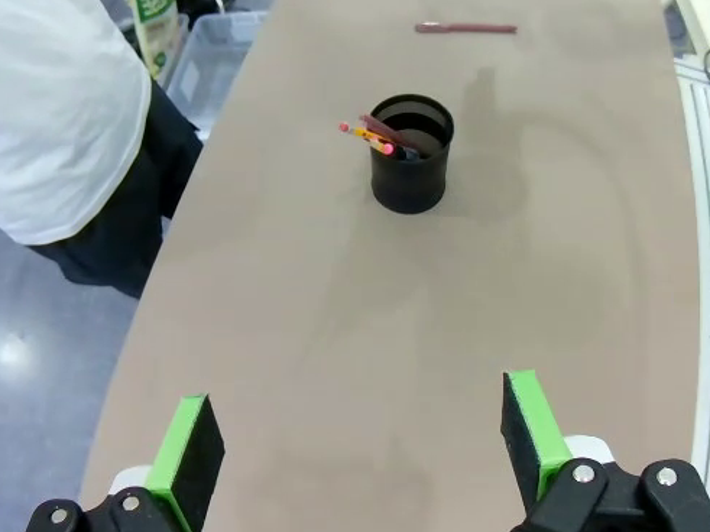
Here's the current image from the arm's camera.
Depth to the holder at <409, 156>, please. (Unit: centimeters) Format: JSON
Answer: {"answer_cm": 47.7}
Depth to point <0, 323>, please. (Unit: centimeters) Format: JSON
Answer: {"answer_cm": 157.4}
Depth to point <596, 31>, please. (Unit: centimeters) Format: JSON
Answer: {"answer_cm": 64.9}
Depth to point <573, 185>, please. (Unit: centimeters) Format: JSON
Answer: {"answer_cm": 55.6}
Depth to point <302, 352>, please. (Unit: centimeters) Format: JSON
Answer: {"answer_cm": 50.7}
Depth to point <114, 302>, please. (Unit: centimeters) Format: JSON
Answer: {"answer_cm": 157.3}
